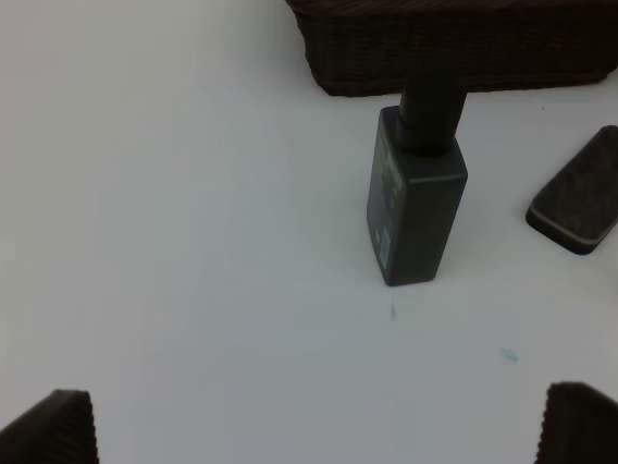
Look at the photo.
hey which is further back, the spot at (99,389) or the spot at (240,0)
=> It's the spot at (240,0).
Guess how far the spot at (49,298) is from the lens. Measure in centimetres.
=> 40.3 cm, roughly.
Does the spot at (118,129) fall at a range of less than 70 cm from the camera? Answer yes or no.
=> yes
From where this photo was taken, how far away is the spot at (305,50)? Measure in centimetres.
=> It's roughly 55.2 cm from the lens.
What depth would a depth sensor at the camera report for the spot at (118,65)? Measure in centimetres.
=> 53.4 cm from the camera.
